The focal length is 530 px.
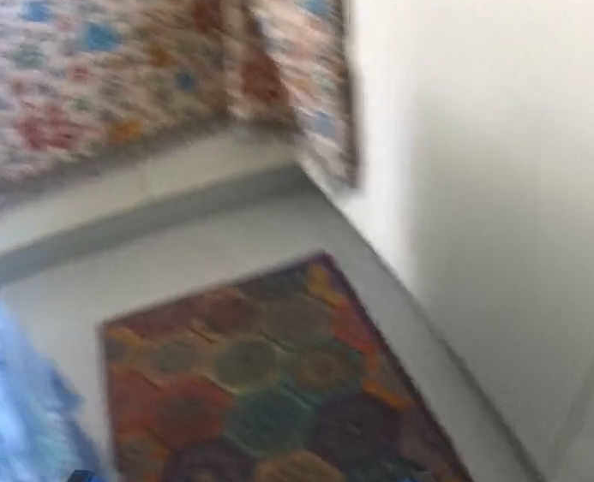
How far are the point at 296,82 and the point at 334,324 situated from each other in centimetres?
41.6

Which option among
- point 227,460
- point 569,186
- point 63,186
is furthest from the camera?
point 63,186

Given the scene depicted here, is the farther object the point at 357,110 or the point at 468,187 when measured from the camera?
the point at 357,110

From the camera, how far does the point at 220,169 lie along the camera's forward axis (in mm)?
1123

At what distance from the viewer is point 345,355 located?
0.833 metres

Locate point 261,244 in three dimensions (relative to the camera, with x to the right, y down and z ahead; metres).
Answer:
(-0.075, 0.007, 1.105)

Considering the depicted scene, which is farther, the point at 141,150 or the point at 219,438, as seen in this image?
the point at 141,150

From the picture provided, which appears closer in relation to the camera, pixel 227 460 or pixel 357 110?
pixel 227 460

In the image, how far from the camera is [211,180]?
3.717 ft

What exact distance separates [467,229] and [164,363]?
544 millimetres

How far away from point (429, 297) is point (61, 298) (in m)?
0.747

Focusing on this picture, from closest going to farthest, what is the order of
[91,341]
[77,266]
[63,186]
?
[91,341], [63,186], [77,266]

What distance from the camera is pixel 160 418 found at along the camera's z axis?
757 millimetres

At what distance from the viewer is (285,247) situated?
108.9 cm

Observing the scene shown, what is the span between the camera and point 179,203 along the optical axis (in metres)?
1.137

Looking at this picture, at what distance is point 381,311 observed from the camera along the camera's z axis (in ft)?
3.003

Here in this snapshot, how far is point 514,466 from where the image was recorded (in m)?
0.639

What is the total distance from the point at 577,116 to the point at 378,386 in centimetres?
52.9

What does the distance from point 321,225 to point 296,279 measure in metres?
0.189

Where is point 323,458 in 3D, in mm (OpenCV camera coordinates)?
(40, 295, 679)

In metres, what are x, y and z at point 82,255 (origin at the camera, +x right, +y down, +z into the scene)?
(-0.477, 0.021, 1.117)

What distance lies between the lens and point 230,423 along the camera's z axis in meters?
0.741

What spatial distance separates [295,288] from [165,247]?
1.076ft
